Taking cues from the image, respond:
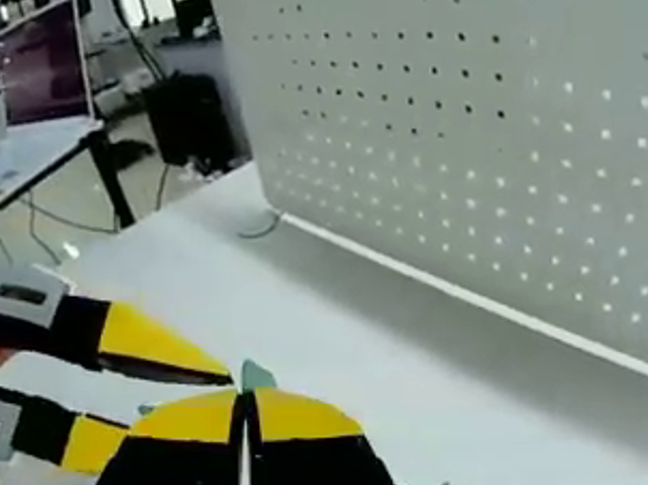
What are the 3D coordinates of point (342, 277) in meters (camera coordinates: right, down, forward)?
(0.019, 0.036, 0.462)

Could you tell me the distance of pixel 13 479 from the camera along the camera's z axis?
0.280m

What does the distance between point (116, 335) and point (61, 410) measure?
3.5cm

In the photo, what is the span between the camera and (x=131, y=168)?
9.795 feet

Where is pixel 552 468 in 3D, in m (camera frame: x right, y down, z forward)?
(0.159, 0.156, 0.252)

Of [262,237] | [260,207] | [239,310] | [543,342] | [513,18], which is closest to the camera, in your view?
[513,18]

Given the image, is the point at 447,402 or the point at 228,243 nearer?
the point at 447,402

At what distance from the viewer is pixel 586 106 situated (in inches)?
9.27

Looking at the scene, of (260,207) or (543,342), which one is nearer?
(543,342)

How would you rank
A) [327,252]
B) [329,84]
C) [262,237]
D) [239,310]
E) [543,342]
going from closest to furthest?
[543,342] < [329,84] < [239,310] < [327,252] < [262,237]

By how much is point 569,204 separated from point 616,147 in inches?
2.25

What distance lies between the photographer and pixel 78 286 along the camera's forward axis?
0.513 m

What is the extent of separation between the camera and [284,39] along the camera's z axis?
0.394 m

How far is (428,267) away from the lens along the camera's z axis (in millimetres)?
422

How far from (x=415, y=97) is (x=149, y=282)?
0.361m

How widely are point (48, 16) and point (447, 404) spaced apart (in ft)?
2.782

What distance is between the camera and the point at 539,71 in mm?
246

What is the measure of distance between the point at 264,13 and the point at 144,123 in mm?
3739

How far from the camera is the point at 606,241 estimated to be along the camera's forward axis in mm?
271

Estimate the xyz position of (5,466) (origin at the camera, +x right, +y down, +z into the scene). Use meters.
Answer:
(-0.262, 0.212, 0.290)

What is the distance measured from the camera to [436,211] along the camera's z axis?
37.7 cm

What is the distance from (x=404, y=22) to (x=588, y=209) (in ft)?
0.604

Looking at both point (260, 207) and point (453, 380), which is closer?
point (453, 380)
